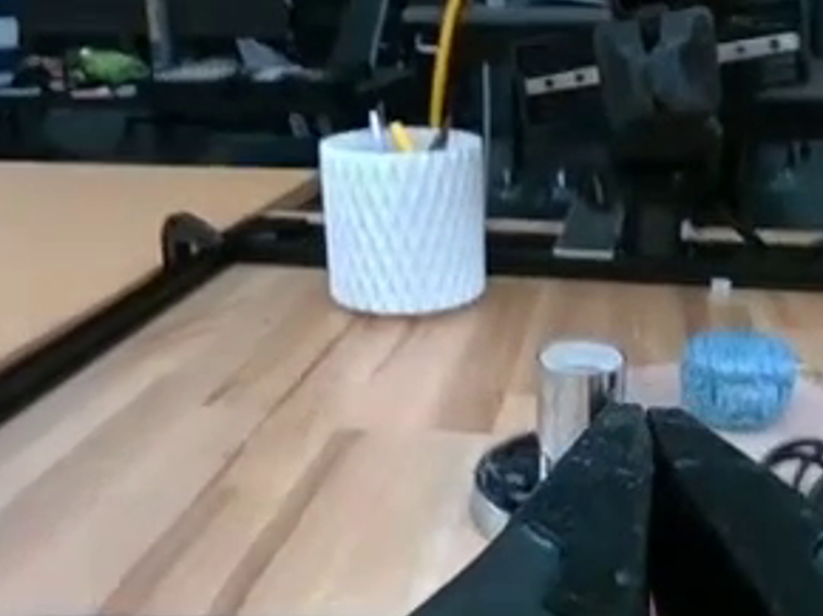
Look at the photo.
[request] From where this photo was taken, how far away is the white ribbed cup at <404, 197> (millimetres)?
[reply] 634 millimetres
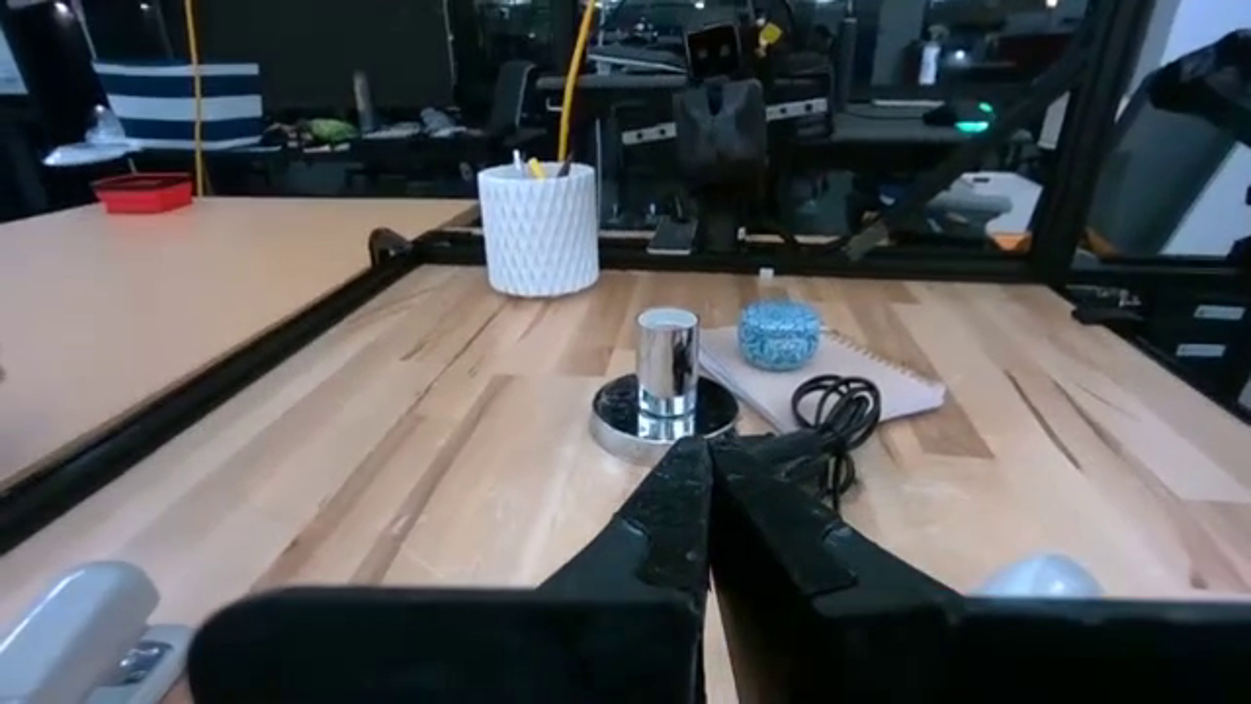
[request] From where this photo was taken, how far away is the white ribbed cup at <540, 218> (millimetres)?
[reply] 611 millimetres
